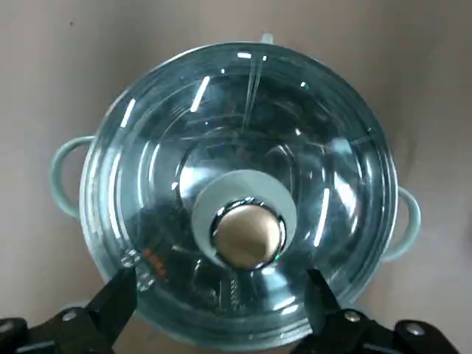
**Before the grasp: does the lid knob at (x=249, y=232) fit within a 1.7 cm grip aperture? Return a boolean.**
False

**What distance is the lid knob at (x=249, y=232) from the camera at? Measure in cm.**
Approximately 16.1 cm

